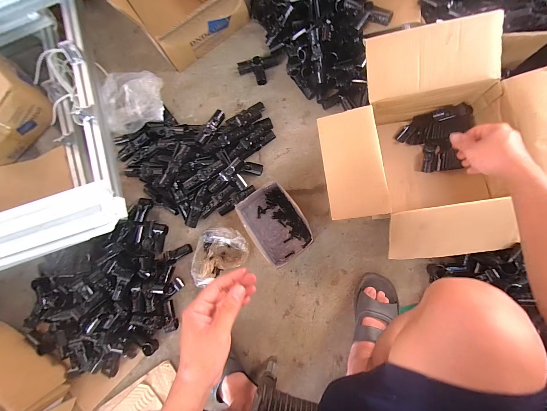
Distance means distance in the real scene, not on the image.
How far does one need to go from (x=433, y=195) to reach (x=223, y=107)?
688mm

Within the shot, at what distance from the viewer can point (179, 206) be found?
697 millimetres

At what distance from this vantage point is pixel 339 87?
71.7cm

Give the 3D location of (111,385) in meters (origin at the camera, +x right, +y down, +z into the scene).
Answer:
(-0.480, 0.531, 0.698)

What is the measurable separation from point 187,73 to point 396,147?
2.433 ft

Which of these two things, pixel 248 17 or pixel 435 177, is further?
pixel 248 17

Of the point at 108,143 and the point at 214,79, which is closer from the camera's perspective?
the point at 108,143

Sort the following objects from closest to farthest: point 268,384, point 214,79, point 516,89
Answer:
point 268,384, point 516,89, point 214,79

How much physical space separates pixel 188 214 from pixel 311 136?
1.453 ft

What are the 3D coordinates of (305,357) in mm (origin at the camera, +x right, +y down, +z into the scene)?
(87, 416, 646)

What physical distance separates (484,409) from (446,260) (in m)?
0.474

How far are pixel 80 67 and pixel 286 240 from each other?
797 millimetres

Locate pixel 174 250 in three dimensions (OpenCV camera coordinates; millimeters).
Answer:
(-300, 135, 713)

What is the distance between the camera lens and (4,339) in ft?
2.576

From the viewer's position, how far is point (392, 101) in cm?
59.0

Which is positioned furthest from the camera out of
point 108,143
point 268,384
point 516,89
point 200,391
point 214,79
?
point 214,79

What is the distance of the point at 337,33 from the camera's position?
0.680 metres

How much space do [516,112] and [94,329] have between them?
3.969ft

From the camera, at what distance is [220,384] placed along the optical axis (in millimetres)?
608

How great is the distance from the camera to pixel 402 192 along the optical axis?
0.656 m

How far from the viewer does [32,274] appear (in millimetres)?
894

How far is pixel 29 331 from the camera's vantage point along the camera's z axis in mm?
767

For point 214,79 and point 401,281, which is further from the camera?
point 214,79
